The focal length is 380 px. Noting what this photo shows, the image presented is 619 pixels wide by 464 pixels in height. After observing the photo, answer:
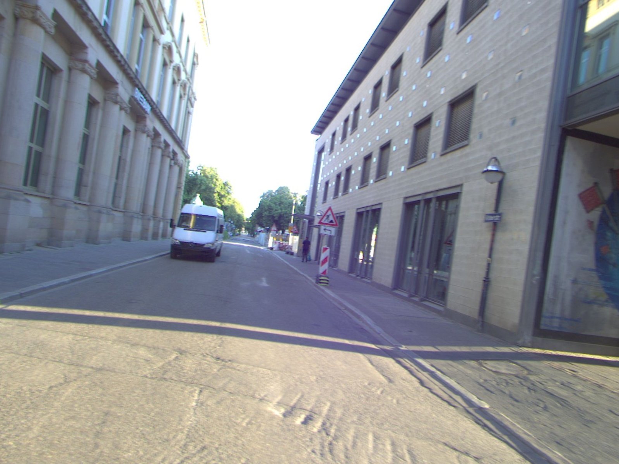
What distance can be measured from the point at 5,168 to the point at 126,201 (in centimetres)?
1047

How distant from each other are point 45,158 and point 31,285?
22.2 feet

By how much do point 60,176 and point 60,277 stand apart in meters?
5.60

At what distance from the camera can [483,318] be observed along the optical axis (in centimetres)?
831

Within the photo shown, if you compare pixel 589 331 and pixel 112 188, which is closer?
pixel 589 331

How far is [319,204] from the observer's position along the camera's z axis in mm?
30639

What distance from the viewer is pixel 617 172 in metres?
7.63

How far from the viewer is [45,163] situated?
12156 millimetres

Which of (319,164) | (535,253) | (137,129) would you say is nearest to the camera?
(535,253)

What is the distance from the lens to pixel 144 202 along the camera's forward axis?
23.4 metres

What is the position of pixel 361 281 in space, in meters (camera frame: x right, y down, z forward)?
(2.37, 2.18, 17.31)

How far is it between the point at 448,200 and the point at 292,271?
35.3 ft

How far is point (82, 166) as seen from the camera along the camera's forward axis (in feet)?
49.1

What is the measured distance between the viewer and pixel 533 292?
7.28m

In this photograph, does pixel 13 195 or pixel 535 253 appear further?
pixel 13 195

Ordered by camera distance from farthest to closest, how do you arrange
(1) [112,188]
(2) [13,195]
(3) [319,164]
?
(3) [319,164], (1) [112,188], (2) [13,195]

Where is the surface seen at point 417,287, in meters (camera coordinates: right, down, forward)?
(3.50, 1.73, 12.31)

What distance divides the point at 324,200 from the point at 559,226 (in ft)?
73.2

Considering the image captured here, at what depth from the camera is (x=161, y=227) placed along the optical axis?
1035 inches

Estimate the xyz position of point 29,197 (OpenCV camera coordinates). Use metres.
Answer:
(-8.12, -0.96, 11.16)

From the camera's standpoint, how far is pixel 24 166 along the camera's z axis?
10.0 m

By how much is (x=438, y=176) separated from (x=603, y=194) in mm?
4572

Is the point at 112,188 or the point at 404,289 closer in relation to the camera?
the point at 404,289
